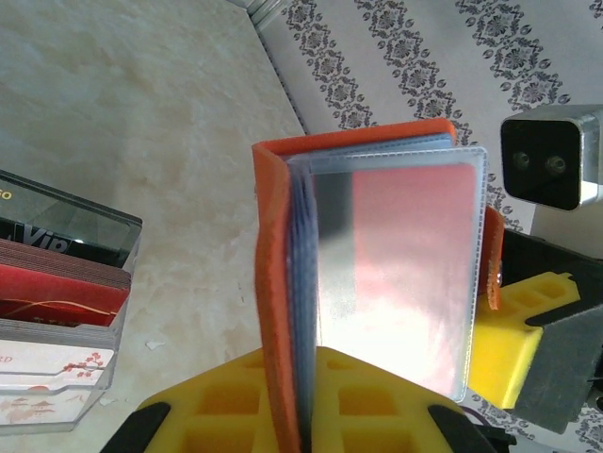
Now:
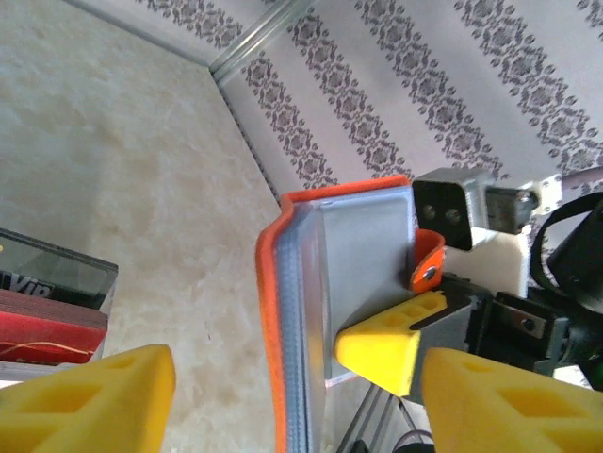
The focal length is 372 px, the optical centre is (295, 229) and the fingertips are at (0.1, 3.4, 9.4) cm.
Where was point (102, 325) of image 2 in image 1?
[124, 284]
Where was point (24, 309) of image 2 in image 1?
[36, 264]
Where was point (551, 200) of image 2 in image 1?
out of view
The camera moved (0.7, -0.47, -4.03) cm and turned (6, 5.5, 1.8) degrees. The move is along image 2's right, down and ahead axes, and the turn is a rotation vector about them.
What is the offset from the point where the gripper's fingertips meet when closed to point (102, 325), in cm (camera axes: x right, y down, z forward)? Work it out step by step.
In image 1: (124, 284)
Lens distortion: small
Without the rotation = (124, 284) rotated by (-6, -5.5, -1.8) degrees = (77, 335)
Disparity in x = 77 − 102 = -25 px
Pixels from centre = 77 − 295 = -218 px
Depth = (focal length × move right − pixels from centre × move ahead) ÷ disparity = (372 × 0.7 − (-218) × (-4.03)) ÷ (-25) = (260.4 − 878.54) ÷ (-25) = -618.14 ÷ (-25) = 24.7 cm
Right of the camera = (x − centre x) × depth ÷ focal length = (102 − 295) × 24.7 ÷ 372 = -12.8 cm
Down from the camera = (y − centre y) × depth ÷ focal length = (325 − 229) × 24.7 ÷ 372 = 6.4 cm
Offset = (right, down, depth) − fingertips = (-12.8, 6.4, 24.7) − (0.1, 3.4, 9.4) = (-12.9, 3.0, 15.3) cm
Would the fingertips close on that exact spot? no
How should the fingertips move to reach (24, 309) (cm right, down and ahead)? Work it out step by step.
In image 1: (36, 264)
Lens distortion: small
Without the rotation = (36, 264) rotated by (-6, -5.5, -1.8) degrees = (-24, 318)
Disparity in x = -24 − 24 = -48 px
Pixels from centre = -24 − 295 = -319 px
Depth = (focal length × move right − pixels from centre × move ahead) ÷ disparity = (372 × 0.7 − (-319) × (-4.03)) ÷ (-48) = (260.4 − 1285.57) ÷ (-48) = -1025.17 ÷ (-48) = 21.4 cm
Right of the camera ≈ -15.8 cm
Down from the camera ≈ 4.7 cm
Offset = (right, down, depth) − fingertips = (-15.8, 4.7, 21.4) − (0.1, 3.4, 9.4) = (-15.9, 1.3, 12.0) cm
Would the fingertips close on that exact spot? no
